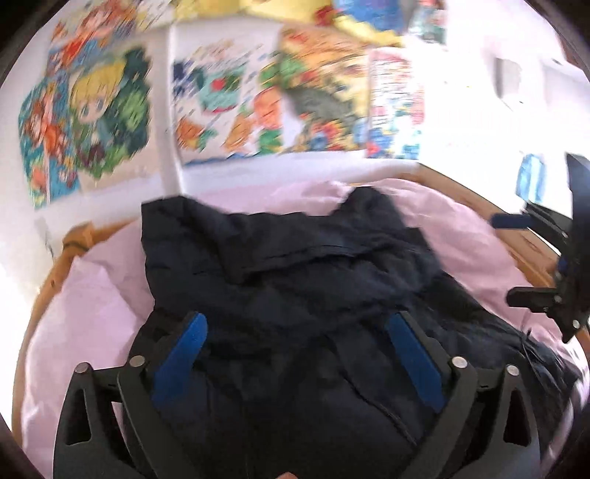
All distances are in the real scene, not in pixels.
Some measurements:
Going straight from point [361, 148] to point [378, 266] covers 17.3 inches.
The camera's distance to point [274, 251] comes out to 11.6 inches.
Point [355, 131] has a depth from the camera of 22.6 inches.
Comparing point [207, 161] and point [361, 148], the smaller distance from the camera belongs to point [207, 161].
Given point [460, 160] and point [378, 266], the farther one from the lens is point [460, 160].
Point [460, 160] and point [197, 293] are 43.8 inches apart.
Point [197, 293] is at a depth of 9.4 inches.
